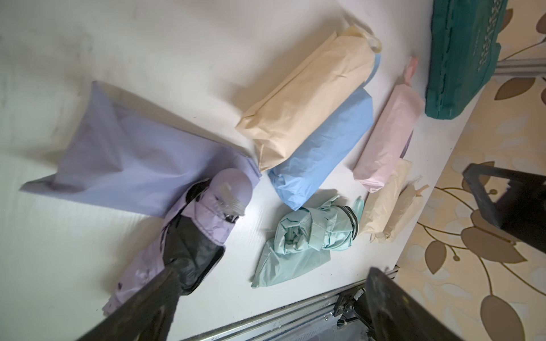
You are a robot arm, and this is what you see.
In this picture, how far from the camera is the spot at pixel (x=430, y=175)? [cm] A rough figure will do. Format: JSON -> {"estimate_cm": 59}
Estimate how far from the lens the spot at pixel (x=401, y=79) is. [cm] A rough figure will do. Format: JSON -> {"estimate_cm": 34}
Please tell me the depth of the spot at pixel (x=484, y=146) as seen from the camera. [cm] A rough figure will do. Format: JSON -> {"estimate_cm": 63}
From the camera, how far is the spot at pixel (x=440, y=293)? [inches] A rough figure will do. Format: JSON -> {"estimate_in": 26}
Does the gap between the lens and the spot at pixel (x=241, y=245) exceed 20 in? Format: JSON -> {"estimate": false}
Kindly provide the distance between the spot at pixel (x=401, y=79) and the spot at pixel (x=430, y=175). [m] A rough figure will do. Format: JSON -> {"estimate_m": 0.40}
